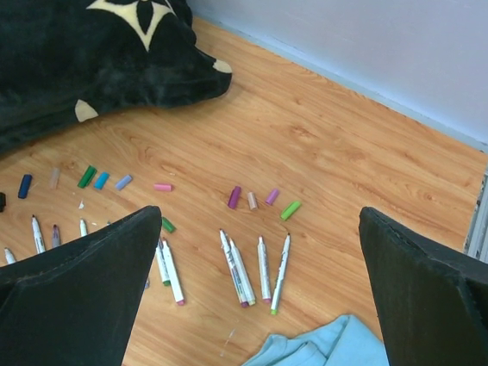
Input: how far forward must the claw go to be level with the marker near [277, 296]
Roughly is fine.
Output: Close to 11 cm.
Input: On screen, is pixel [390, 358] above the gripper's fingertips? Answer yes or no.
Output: No.
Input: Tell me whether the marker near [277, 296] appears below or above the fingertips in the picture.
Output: In the picture, the marker near [277, 296] is below the fingertips.
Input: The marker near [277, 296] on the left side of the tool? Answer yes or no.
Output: No.
